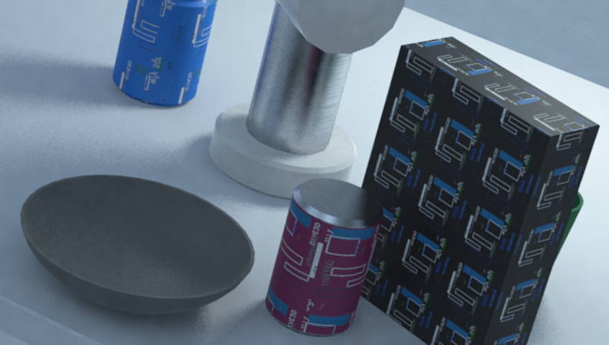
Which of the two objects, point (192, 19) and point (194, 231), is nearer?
point (194, 231)

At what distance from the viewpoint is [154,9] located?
183.1 centimetres

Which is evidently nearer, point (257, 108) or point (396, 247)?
point (396, 247)

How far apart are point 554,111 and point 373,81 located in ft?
1.82

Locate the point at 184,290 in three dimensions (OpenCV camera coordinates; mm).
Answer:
(-97, 96, 1578)

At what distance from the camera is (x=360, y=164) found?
1.87 m

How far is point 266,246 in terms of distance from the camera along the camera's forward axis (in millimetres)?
1685

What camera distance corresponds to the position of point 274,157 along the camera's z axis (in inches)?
69.35

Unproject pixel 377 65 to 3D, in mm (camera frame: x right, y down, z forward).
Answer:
(78, -116, 2097)

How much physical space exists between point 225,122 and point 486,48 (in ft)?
1.67

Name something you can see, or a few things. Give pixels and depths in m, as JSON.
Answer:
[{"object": "bowl", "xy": [136, 243], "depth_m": 1.626}, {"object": "can", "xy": [323, 256], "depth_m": 1.532}]

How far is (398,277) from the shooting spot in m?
1.61

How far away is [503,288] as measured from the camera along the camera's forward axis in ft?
5.03

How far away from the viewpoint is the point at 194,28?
1845mm

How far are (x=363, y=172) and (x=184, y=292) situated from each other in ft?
1.10

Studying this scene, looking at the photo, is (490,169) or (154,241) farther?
(154,241)

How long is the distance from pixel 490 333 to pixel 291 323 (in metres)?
0.16

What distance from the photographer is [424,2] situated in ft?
14.14
